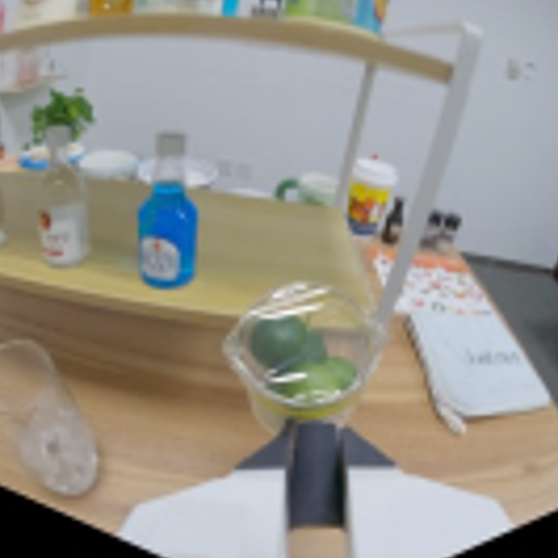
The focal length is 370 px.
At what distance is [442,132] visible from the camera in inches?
6.17

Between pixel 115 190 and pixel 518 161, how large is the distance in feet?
7.979

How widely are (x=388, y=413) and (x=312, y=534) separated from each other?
166 millimetres

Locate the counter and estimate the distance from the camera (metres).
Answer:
(153,413), 0.329 metres

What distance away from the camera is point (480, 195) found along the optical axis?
2.087 m

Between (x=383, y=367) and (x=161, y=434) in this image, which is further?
(x=383, y=367)

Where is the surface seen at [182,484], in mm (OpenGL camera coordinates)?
(-86, -178, -273)

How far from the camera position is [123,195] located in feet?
1.149

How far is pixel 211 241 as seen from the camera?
0.300m

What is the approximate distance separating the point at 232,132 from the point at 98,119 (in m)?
0.837

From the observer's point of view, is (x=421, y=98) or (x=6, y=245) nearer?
(x=6, y=245)

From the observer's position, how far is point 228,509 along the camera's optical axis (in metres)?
0.078

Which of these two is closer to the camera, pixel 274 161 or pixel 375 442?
pixel 375 442

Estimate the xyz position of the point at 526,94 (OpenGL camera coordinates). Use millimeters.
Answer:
(1527, 1134, -1674)

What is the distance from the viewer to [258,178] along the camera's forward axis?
2.066m

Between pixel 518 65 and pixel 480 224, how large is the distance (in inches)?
44.31

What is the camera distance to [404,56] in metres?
0.139

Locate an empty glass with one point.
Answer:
(39, 413)

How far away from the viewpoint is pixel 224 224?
0.327 meters
